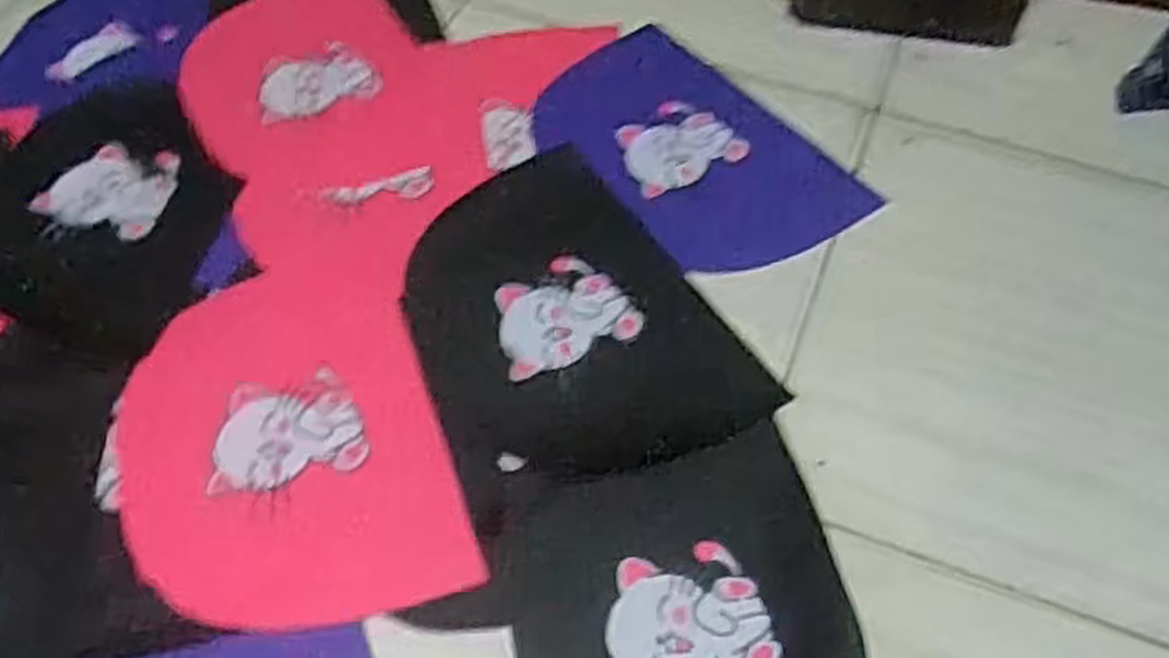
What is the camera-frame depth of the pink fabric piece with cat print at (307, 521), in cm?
65.9
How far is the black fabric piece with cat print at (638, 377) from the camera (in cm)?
72.2
